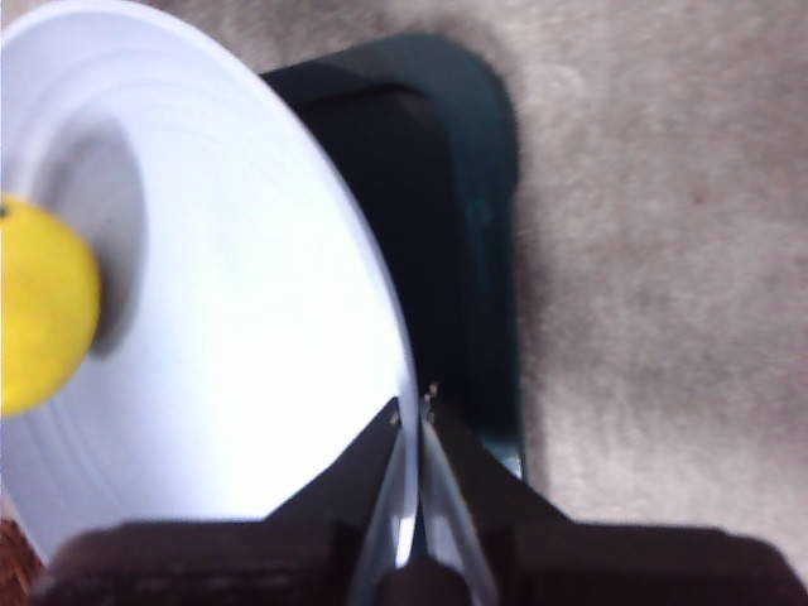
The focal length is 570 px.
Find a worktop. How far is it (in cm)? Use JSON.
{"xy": [658, 254], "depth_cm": 11.8}
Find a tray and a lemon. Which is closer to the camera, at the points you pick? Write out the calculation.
Tray: pixel (456, 254), depth ≈ 13.5 cm
Lemon: pixel (43, 309), depth ≈ 15.8 cm
Compare the depths: 13.5 < 15.8
Answer: tray
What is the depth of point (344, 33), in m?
0.145
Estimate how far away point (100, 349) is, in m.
0.204
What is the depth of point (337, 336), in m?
0.151
